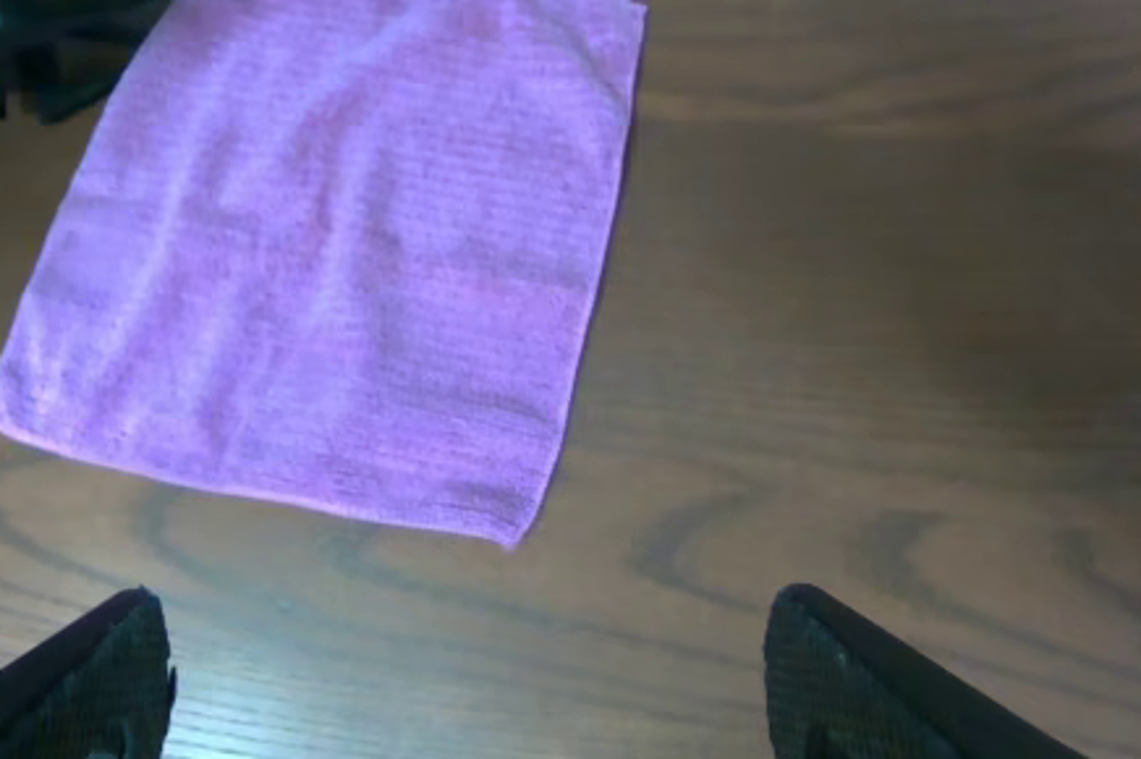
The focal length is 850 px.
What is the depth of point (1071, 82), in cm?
40.4
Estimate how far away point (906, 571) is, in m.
0.35
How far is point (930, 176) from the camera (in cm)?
40.0
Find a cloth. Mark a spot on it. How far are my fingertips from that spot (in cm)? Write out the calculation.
Where the fingertips would meet: pixel (453, 653), depth: about 9.5 cm
Cloth: pixel (297, 336), depth: about 41.6 cm
Ahead = object depth - fingertip depth = 41.6 - 9.5 = 32.1 cm
Right of the fingertips: about -7.7 cm
Down from the fingertips: about -3.7 cm
Distance = sqrt(ahead^2 + right^2 + down^2) = sqrt(32.1^2 + (-7.7)^2 + (-3.7)^2) = 33.2 cm
